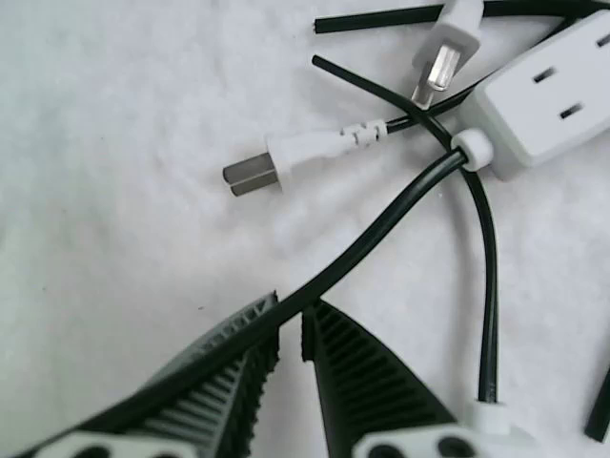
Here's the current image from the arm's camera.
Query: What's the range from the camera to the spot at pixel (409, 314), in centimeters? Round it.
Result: Looks like 13 centimeters.
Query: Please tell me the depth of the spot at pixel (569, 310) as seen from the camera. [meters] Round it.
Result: About 0.12 meters from the camera.
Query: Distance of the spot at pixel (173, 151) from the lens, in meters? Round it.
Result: It's about 0.15 meters away.
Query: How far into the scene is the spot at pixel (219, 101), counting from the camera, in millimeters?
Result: It's roughly 152 millimeters from the lens.
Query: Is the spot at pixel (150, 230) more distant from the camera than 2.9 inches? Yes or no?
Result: Yes
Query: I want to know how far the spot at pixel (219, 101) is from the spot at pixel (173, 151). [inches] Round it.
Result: They're about 1 inch apart.
